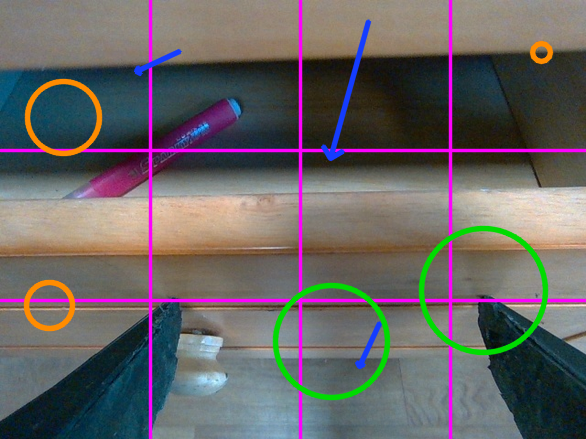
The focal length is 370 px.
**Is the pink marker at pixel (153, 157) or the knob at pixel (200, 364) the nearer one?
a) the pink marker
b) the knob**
b) the knob

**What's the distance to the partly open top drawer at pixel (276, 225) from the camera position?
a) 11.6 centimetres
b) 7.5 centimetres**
b) 7.5 centimetres

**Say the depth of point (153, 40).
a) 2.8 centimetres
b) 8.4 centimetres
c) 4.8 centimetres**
b) 8.4 centimetres

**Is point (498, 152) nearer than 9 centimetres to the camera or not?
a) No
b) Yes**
a) No

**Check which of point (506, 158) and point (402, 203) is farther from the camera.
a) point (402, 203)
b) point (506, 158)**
b) point (506, 158)

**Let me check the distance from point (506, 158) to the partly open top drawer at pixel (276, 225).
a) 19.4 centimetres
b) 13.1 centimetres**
a) 19.4 centimetres

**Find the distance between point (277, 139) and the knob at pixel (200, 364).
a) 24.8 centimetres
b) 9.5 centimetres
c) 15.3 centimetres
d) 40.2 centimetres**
c) 15.3 centimetres

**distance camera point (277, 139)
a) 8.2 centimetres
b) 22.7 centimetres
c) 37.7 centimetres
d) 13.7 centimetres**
b) 22.7 centimetres

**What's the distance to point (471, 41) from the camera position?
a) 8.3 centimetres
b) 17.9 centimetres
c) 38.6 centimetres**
a) 8.3 centimetres

